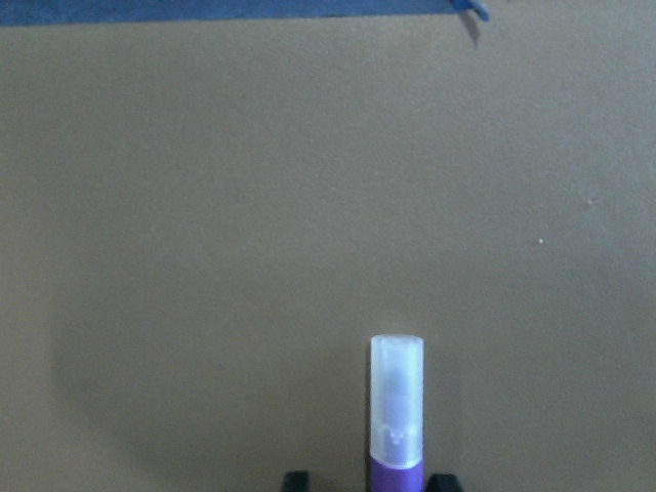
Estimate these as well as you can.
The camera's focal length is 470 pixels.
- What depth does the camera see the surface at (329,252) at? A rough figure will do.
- roughly 148 millimetres
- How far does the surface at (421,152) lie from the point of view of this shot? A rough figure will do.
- roughly 148 millimetres
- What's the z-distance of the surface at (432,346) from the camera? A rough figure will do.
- roughly 149 millimetres
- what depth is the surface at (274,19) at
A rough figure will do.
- roughly 147 millimetres
